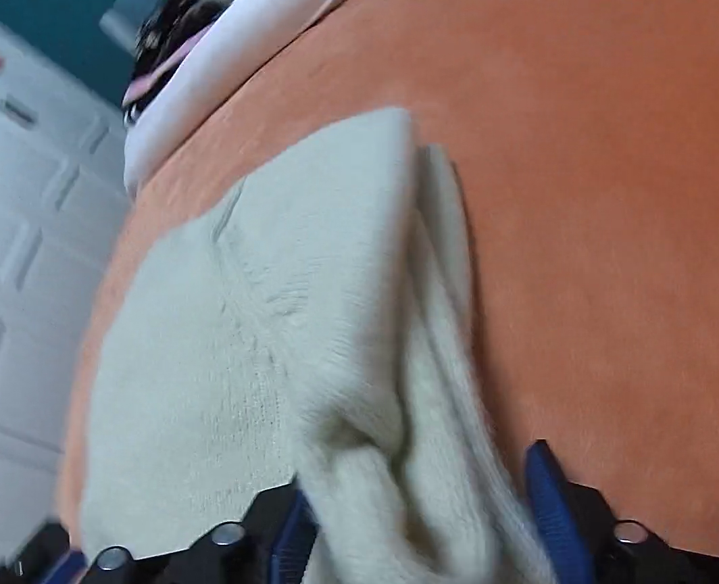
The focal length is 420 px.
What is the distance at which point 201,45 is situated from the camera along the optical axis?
0.756 metres

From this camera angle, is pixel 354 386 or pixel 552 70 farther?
pixel 552 70

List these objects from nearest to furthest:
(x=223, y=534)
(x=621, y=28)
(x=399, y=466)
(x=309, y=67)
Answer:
(x=223, y=534), (x=399, y=466), (x=621, y=28), (x=309, y=67)

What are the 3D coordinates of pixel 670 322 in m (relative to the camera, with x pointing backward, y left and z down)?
(-0.106, -0.098, 0.007)

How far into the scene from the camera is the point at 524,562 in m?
0.084

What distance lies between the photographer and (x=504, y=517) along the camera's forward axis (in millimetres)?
91

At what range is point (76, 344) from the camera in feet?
3.872

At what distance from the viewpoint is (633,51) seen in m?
0.170

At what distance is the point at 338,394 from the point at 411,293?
4.6 centimetres

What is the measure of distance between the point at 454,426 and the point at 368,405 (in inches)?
0.92

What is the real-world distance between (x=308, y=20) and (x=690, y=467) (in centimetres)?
90.7

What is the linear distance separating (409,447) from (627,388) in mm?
70

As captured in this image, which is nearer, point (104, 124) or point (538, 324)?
point (538, 324)

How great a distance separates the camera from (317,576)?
0.312ft

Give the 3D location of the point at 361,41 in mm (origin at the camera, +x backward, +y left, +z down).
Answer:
(-437, 10, -300)

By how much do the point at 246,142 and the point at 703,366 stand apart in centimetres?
51.5

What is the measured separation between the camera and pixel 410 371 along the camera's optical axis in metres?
0.115

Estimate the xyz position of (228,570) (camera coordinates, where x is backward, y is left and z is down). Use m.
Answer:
(-0.067, 0.029, 0.053)

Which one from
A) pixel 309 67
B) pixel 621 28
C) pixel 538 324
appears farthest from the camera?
pixel 309 67

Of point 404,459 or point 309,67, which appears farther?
point 309,67

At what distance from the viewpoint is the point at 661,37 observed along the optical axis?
16.2 cm

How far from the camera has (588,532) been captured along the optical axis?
2.60 inches

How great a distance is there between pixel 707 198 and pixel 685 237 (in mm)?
22
